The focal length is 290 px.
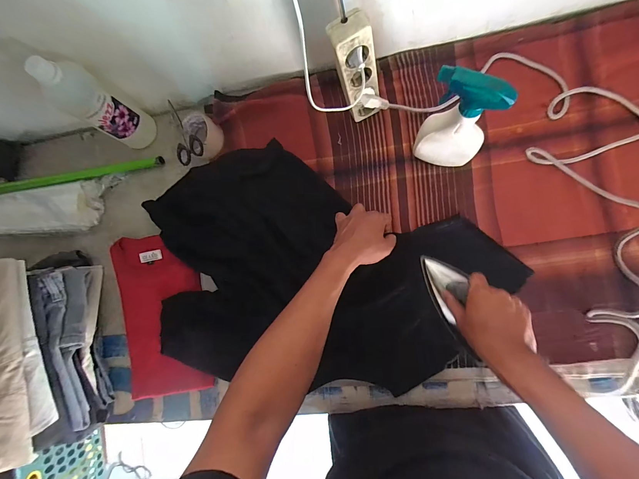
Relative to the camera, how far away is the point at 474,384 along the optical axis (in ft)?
1.695

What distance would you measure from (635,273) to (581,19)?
0.453 meters

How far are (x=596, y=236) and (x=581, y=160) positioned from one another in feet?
0.445

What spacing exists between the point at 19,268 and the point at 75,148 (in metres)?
0.339

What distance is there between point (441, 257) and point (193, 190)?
506mm

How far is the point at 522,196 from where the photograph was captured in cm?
53.1

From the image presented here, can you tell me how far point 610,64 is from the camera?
51.5 centimetres

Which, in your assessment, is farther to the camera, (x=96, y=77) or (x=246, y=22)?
(x=96, y=77)

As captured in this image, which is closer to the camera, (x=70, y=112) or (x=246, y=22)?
(x=246, y=22)

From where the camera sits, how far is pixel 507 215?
1.755 feet

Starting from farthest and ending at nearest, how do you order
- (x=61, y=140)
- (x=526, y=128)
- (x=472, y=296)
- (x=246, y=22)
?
(x=61, y=140)
(x=526, y=128)
(x=246, y=22)
(x=472, y=296)

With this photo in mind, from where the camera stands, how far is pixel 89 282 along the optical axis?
2.009 ft

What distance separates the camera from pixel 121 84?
1.914ft

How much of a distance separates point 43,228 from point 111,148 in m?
0.245

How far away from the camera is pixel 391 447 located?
379mm

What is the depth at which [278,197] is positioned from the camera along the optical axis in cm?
56.8

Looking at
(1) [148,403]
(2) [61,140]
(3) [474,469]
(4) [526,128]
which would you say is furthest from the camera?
(2) [61,140]

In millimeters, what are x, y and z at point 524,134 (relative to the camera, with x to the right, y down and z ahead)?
(371, -190, 531)

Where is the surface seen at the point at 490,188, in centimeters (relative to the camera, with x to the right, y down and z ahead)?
(31.6, -9.4, 54.1)

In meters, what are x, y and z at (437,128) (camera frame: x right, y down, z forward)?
(0.182, -0.172, 0.451)

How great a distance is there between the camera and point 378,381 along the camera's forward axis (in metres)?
0.540

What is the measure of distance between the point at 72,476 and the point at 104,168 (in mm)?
981
